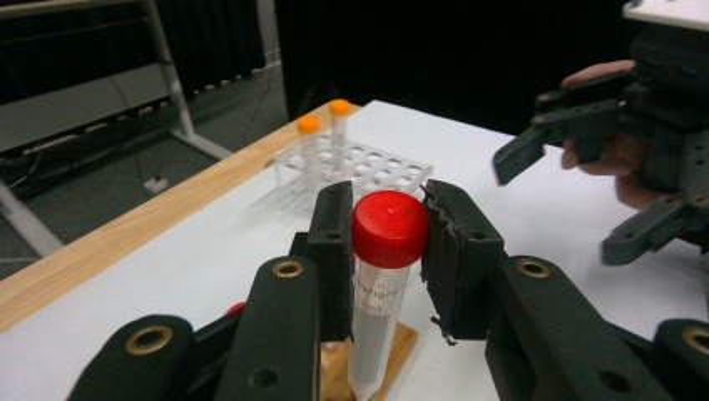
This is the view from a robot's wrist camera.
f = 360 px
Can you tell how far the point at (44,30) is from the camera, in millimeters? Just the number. 1557
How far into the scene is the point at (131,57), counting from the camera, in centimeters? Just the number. 188.2
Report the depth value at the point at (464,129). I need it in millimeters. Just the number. 605
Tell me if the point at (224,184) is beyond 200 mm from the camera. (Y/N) Y
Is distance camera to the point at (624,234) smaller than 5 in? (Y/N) N
